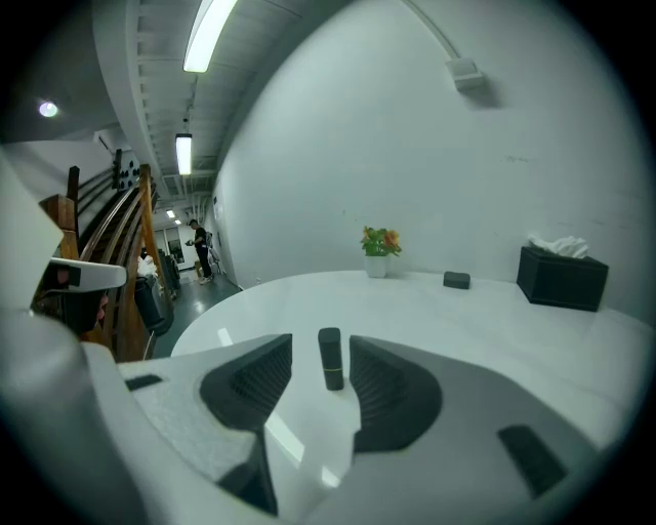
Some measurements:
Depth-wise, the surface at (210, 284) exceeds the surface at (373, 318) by 286.5cm.
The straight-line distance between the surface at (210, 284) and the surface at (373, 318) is 388.1cm.
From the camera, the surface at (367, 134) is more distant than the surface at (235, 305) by 7.1cm.
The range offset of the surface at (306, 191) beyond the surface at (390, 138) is 34.7cm.
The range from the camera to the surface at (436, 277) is 37.6cm.
